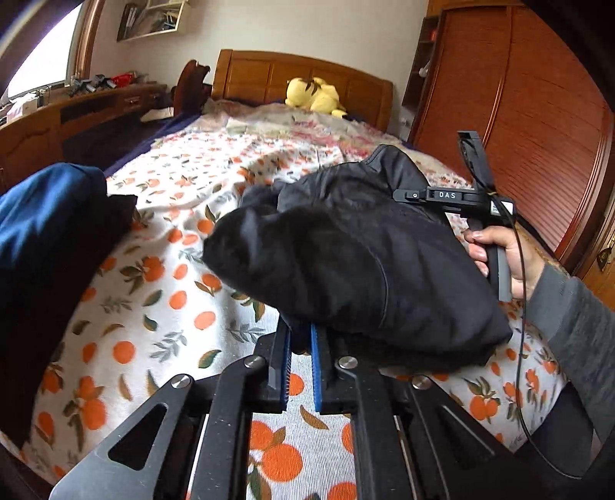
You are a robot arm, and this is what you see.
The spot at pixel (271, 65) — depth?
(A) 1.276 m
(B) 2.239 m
A

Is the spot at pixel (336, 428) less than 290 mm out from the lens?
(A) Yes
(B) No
A

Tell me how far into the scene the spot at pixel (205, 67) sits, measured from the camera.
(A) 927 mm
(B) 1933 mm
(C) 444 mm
A

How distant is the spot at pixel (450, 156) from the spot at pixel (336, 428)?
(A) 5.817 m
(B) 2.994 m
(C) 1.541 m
C

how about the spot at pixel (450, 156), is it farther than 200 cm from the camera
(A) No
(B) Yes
A

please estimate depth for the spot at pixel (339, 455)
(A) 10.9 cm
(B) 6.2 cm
A

